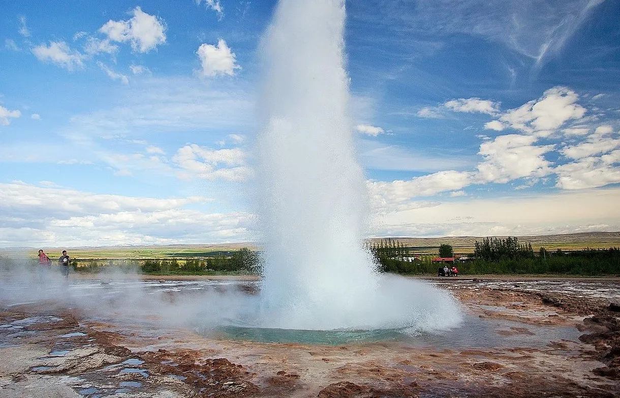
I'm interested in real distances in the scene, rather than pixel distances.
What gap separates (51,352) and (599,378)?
9.06 meters

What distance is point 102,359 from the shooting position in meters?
7.05

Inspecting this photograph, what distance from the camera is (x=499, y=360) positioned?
23.0ft

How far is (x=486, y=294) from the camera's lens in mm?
18391

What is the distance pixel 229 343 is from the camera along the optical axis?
337 inches

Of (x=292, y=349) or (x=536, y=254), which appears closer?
(x=292, y=349)

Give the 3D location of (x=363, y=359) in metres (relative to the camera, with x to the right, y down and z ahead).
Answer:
(0.94, 2.79, 7.14)

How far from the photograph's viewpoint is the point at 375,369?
21.1 feet

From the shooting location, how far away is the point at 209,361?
22.4 feet

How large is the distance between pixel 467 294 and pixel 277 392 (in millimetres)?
15348

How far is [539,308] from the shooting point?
1374 cm

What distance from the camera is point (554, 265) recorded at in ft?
108

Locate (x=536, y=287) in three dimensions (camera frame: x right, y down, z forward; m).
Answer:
(12.36, 4.84, 22.30)

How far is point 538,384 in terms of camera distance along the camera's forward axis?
5609 millimetres

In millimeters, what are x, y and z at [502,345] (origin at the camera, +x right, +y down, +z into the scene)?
(3909, 2962, 8281)

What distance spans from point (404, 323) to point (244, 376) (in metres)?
5.75

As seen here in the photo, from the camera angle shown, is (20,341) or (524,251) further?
(524,251)

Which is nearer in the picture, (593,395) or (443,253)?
(593,395)

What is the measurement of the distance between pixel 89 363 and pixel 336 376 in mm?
4107

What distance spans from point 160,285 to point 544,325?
878 inches

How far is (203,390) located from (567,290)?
20653mm

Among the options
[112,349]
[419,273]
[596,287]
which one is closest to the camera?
[112,349]

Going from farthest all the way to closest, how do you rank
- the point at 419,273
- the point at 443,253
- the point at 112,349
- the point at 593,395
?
the point at 443,253 → the point at 419,273 → the point at 112,349 → the point at 593,395
